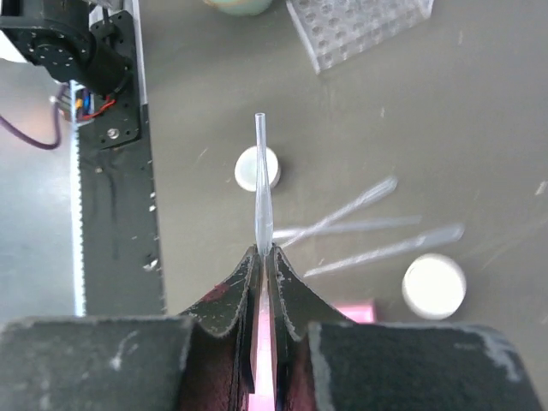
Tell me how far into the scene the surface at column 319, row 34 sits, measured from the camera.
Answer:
It's about 15.1 in away.
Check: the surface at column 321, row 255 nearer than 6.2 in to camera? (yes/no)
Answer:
no
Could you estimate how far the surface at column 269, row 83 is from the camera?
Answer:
I'd say 15.7 in.
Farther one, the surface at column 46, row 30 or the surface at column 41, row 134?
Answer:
The surface at column 41, row 134, it's more distant.
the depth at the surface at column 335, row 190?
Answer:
Close to 14.0 in.
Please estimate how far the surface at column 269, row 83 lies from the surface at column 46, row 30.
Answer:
I'd say 9.2 in.
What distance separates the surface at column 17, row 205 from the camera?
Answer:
Depth: 19.2 in.
